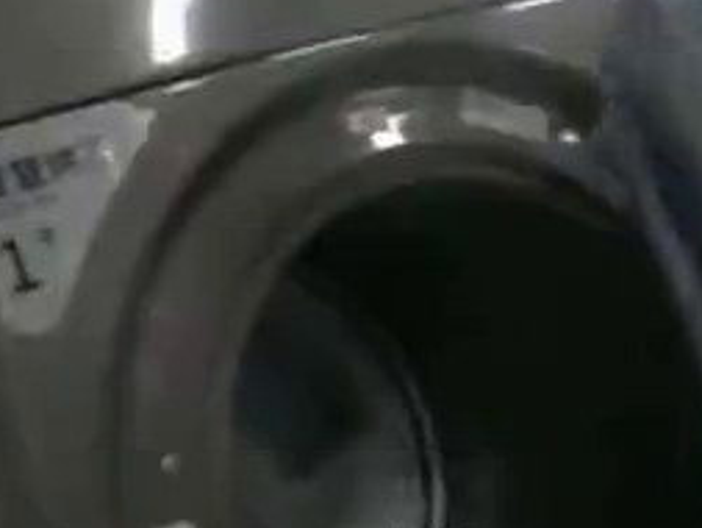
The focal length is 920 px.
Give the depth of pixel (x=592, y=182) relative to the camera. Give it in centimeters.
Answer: Roughly 69.4 cm.
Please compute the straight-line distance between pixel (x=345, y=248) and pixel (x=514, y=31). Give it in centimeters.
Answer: Straight line: 21.4 cm.
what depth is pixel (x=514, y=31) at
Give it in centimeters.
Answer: About 71.6 cm.
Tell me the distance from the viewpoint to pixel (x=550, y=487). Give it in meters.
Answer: 0.698 m, roughly.
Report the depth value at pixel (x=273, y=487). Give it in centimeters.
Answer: Close to 59.2 cm.
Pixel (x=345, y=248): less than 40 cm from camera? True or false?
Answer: False
